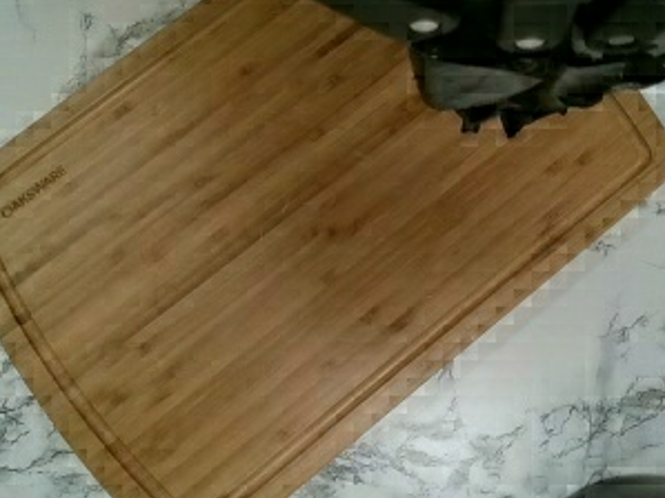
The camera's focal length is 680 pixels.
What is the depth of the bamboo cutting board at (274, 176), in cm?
45.8
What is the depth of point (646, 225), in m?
0.449
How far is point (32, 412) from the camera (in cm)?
43.0
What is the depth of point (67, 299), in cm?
43.6
